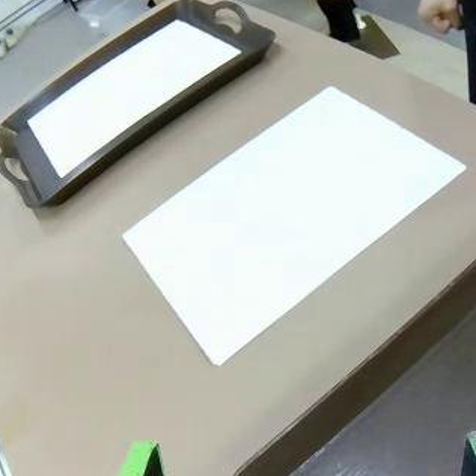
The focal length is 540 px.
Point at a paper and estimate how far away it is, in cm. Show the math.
Location: (268, 225)
Endpoints: (168, 302), (394, 123)
Size in pixels = √((394 − 168)² + (302 − 123)²) = 288 px
True size ≈ 29.7 cm
Depth = focal length × true size ÷ size in pixels = 540 × 29.7 ÷ 288 = 55.7 cm
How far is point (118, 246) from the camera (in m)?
0.56
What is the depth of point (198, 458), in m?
0.41
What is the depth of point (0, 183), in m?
0.70
